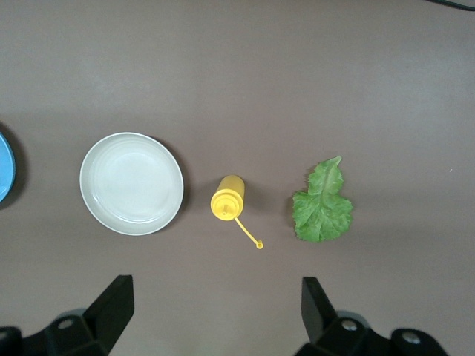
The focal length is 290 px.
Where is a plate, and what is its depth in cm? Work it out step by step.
Position in the image: (130, 178)
Opposite edges: (80, 183), (182, 183)
Size in the image = 182 - 80 = 102 px
Physical size ~ 19.6 cm
Distance from the camera = focal length * physical size / size in the image = 290 * 19.6 / 102 = 55.7 cm
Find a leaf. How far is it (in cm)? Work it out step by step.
Position in the image: (322, 213)
Opposite edges: (312, 172), (328, 239)
Size in the image = sqrt((328 - 312)**2 + (239 - 172)**2) = 69 px
Physical size ~ 13.4 cm
Distance from the camera = focal length * physical size / size in the image = 290 * 13.4 / 69 = 56.3 cm
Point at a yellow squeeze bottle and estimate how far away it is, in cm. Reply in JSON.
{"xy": [228, 198], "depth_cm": 40.7}
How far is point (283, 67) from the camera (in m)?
0.511
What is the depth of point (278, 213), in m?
0.562
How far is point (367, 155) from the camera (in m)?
0.535
